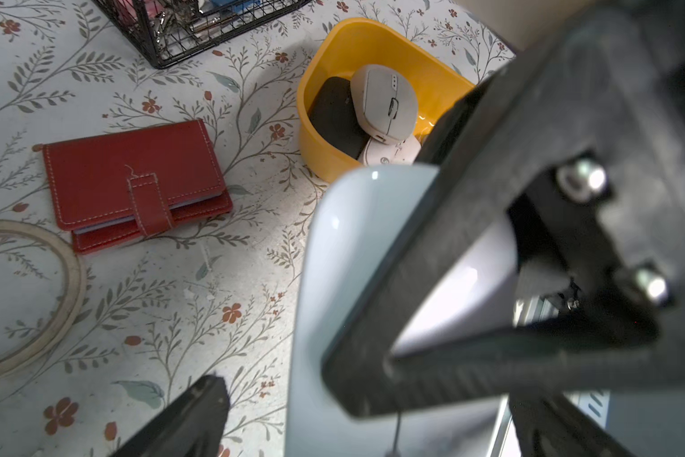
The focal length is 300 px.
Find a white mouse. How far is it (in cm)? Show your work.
Position in the image: (382, 91)
Edge pixels: (377, 64), (394, 144)
Apparent span = sqrt((394 - 377)**2 + (144 - 64)**2) = 82 px
Physical span ~ 7.5 cm
Distance from the camera = focal length * physical span / apparent span = 300 * 7.5 / 82 = 27.4 cm
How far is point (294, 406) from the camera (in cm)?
6.6
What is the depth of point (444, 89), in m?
0.34
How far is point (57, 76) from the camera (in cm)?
24.1
